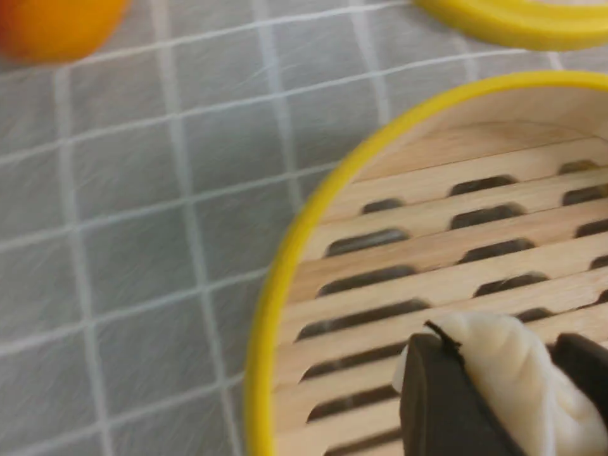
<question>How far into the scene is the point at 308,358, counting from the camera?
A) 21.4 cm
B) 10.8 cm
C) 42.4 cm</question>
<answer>A) 21.4 cm</answer>
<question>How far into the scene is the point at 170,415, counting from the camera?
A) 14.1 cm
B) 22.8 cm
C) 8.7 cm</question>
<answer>B) 22.8 cm</answer>
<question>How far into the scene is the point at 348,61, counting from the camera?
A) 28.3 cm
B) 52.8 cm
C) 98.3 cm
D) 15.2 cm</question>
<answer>A) 28.3 cm</answer>
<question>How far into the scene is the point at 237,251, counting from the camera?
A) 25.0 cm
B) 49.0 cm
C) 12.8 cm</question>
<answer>A) 25.0 cm</answer>
